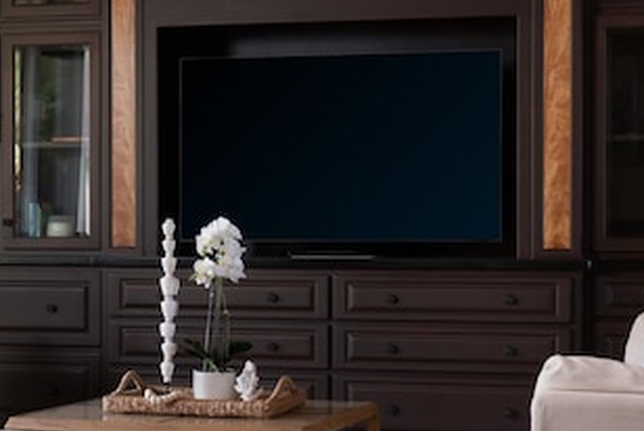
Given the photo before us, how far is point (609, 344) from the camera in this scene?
724 centimetres

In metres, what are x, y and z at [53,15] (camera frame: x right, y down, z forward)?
(-1.10, -0.82, 7.69)

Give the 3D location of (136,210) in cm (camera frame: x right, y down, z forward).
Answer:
(-74, -2, 754)

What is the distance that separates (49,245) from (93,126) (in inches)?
20.4

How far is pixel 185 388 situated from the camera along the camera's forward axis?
19.4 ft

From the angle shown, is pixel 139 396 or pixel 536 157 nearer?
pixel 139 396

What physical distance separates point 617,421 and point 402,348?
2919 millimetres

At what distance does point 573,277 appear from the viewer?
715 centimetres

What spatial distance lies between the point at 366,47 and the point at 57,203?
1.41 meters

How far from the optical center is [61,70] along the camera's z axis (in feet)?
25.3

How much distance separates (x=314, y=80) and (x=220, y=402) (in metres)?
2.38

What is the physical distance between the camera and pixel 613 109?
7290mm

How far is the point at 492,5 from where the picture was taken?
7.29 meters

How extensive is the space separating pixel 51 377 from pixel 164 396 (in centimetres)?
207

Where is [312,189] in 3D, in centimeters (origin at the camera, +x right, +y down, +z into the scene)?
(-4, -11, 768)

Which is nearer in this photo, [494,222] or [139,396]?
[139,396]

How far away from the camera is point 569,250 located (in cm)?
720

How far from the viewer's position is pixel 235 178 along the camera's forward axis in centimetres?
773

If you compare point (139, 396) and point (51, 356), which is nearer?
point (139, 396)

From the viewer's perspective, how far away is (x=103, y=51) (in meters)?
7.61

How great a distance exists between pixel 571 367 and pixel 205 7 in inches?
134
